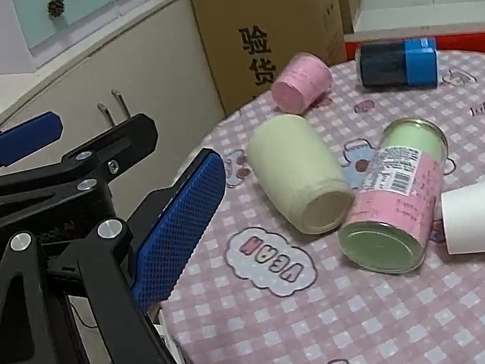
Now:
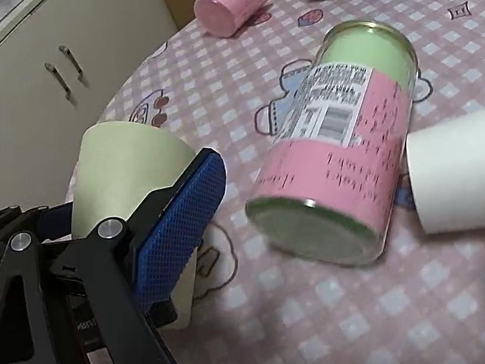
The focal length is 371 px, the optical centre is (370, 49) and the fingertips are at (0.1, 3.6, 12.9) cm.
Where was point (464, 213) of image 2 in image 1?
[478, 241]
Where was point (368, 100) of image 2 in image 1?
[419, 170]
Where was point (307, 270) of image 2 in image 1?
[368, 277]
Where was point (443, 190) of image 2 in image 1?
[463, 224]
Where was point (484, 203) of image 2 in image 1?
out of view
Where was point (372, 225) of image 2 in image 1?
[421, 243]
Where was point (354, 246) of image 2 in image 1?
[406, 256]
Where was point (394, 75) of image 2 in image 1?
[434, 155]
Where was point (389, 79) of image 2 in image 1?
[431, 158]
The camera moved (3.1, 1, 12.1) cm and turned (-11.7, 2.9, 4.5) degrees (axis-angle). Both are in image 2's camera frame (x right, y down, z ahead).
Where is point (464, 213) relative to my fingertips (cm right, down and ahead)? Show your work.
Same point in image 1: (478, 241)
Lens distortion: too large to triangulate
Depth by eye: about 15.6 cm
Right of the camera: about 4.4 cm
Down from the camera: about 7.6 cm
Offset = (right, down, depth) - fingertips = (4.4, 7.6, 15.6) - (0.1, 3.6, 12.9) = (4.3, 4.0, 2.7) cm
Between the fingers? no
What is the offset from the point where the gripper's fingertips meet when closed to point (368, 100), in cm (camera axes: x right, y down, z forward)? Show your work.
Same point in image 1: (419, 170)
Lens distortion: too large to triangulate
Depth by eye: about 18.7 cm
Right of the camera = (x - centre x) * depth / focal length = (368 - 370) * 18.7 / 371 = -0.1 cm
Down from the camera = (y - centre y) * depth / focal length = (100 - 49) * 18.7 / 371 = 2.6 cm
Offset = (right, down, depth) - fingertips = (-0.1, 2.6, 18.7) - (0.1, 3.6, 12.9) = (-0.2, -1.0, 5.8) cm
Between the fingers? no
